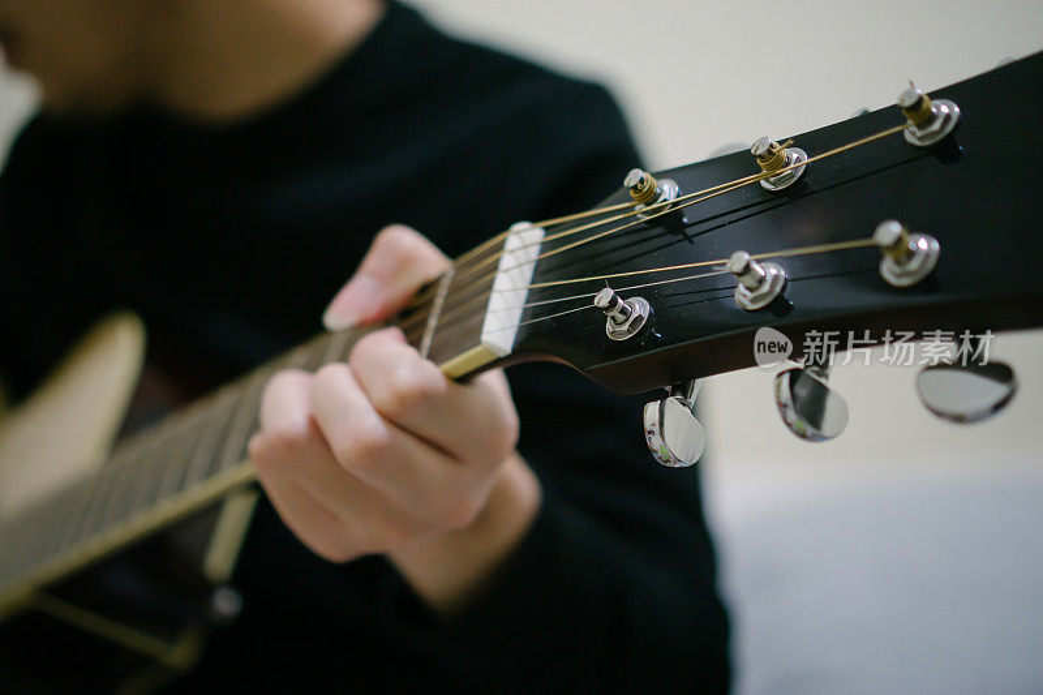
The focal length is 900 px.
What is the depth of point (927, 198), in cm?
23.4
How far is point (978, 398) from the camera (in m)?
0.21
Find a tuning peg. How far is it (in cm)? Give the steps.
Location: (966, 386)
Edge pixels: (917, 391), (1017, 381)
Size in pixels = √((1017 - 917)² + (391 - 381)²) = 100 px
Physical size ≈ 2.4 cm
Depth = focal length · physical size / size in pixels = 900 · 2.4 / 100 = 21.6 cm
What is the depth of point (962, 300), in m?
0.21
